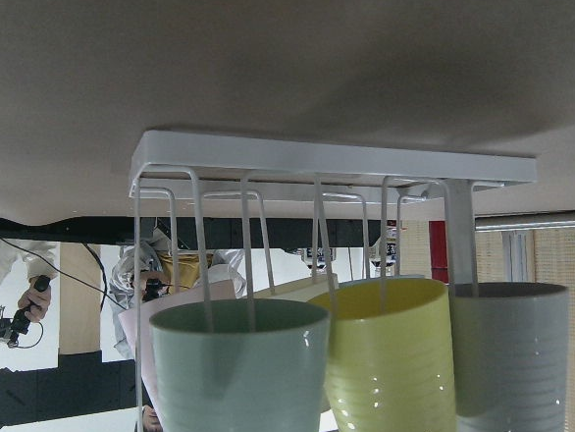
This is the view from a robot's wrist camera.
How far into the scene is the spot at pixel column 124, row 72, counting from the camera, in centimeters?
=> 13.1
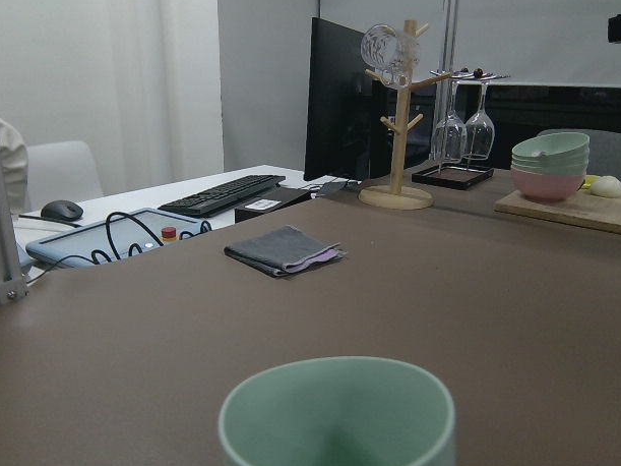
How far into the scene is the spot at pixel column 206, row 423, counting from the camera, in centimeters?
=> 34.4
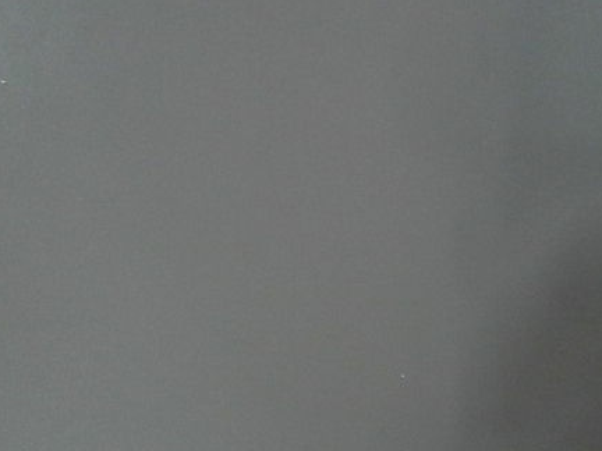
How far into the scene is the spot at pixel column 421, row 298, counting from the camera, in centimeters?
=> 35.3
